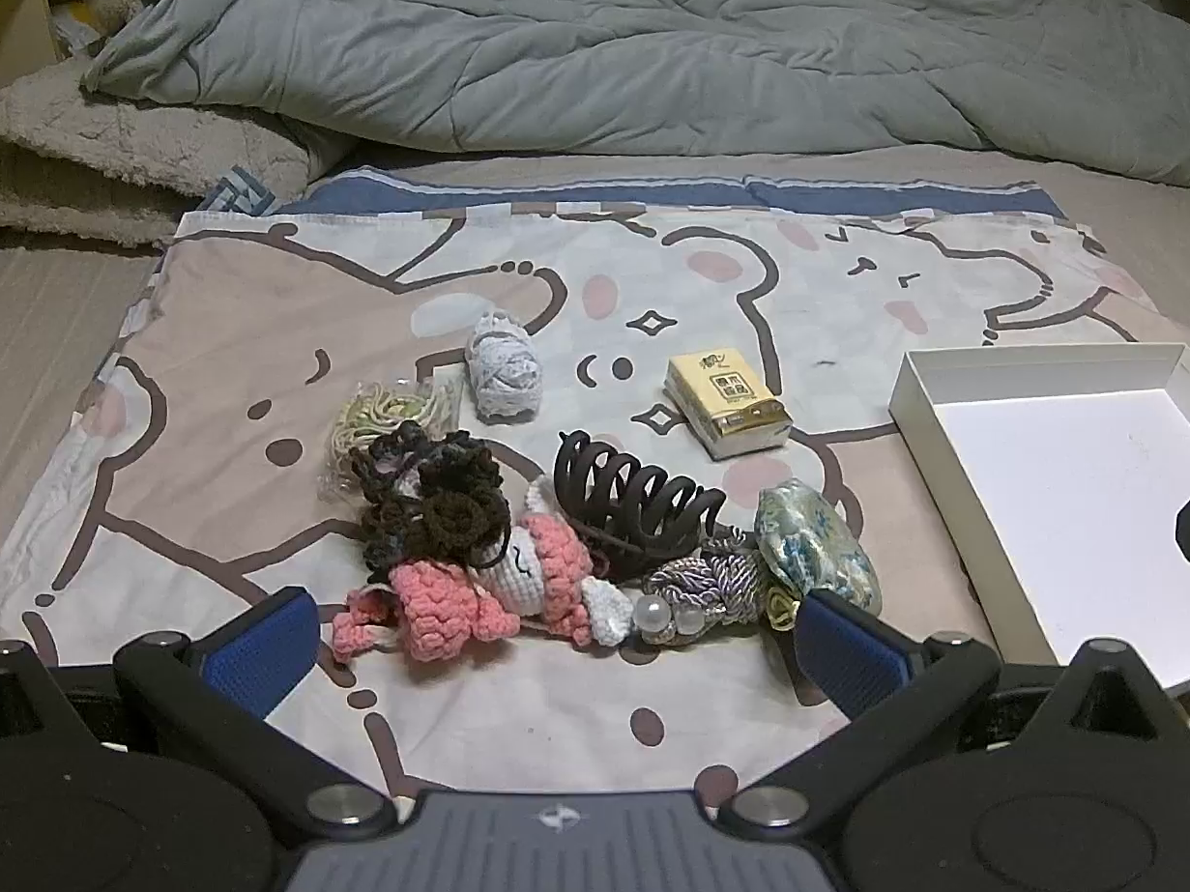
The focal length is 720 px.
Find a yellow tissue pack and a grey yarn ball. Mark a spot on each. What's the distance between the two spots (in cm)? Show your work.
Yellow tissue pack: at (723, 402), depth ≈ 43.9 cm
Grey yarn ball: at (501, 362), depth ≈ 46.2 cm
Gap across the image ≈ 14.1 cm
Depth gap = 46.2 − 43.9 = 2.3 cm
Straight-line distance = √(gap across the image² + depth gap²) = √(14.1² + 2.3²) = 14.3 cm
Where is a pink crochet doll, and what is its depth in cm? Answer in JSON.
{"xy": [461, 595], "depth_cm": 33.8}
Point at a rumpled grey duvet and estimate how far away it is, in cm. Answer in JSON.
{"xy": [655, 41], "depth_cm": 78.2}
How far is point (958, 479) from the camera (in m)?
0.379
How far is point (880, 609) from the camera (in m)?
0.337
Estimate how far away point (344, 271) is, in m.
0.581
